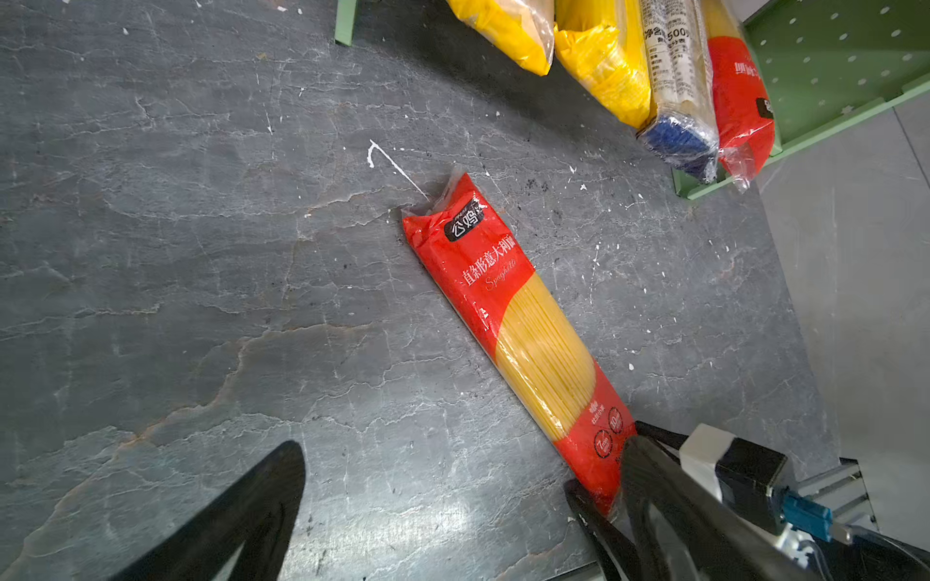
Q1. Find the distance between the red-ended packet located at [463, 243] and the camera. A rough figure will do.
A1. approx. 0.27 m

